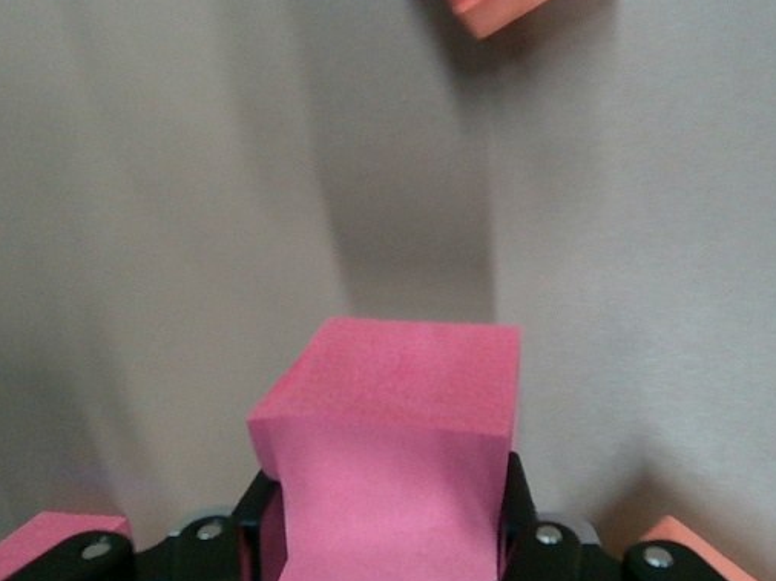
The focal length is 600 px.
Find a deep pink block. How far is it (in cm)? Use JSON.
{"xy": [382, 434], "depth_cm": 12.6}
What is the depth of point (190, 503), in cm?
31.4
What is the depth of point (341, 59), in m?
0.243
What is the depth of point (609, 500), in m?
0.261
